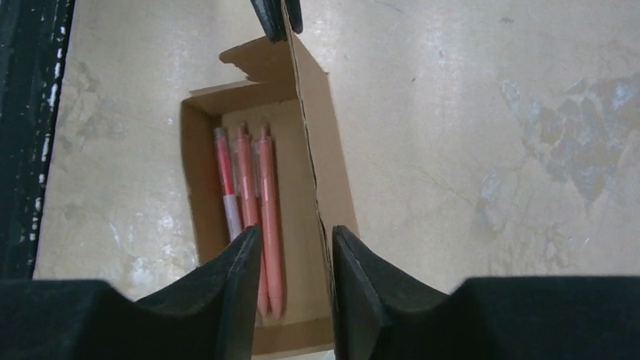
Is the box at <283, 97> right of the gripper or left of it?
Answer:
left
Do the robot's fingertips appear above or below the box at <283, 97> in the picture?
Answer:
below
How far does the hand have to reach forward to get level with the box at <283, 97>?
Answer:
roughly 6.7 in
